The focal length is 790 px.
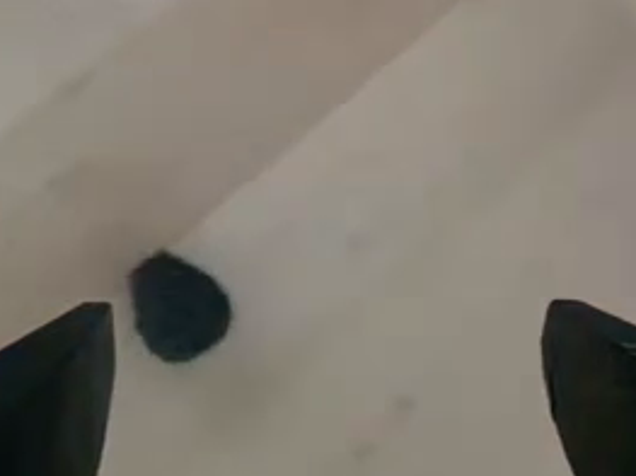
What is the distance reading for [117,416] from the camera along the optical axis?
0.628 ft

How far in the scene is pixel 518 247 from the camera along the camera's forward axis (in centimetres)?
22.9

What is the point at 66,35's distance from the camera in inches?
7.45

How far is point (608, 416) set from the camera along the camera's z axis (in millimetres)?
84

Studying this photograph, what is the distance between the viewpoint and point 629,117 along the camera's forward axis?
9.55 inches

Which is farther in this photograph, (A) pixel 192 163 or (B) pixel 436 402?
(B) pixel 436 402

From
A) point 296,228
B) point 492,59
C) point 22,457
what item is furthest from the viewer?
point 492,59

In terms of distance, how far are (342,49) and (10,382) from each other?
157mm

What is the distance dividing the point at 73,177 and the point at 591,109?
0.151m

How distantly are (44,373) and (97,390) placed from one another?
18 mm

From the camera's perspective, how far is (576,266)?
0.235m

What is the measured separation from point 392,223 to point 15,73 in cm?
10.6

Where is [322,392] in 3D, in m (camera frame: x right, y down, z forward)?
(0.001, 0.040, 0.209)

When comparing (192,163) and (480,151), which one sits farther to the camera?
(480,151)

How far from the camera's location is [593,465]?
88 mm

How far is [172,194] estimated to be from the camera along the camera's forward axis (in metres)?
0.197

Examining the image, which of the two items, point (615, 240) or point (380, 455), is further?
point (615, 240)

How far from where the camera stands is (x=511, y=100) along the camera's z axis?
230 mm

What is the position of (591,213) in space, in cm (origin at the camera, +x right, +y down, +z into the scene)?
(7.9, -0.7, 23.7)

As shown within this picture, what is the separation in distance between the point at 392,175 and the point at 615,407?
5.47 inches

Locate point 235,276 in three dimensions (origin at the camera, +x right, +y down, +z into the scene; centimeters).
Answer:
(-2.2, 1.0, 20.2)

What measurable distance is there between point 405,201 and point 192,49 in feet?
0.232

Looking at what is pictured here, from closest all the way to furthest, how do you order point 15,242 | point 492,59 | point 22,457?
point 22,457 < point 15,242 < point 492,59
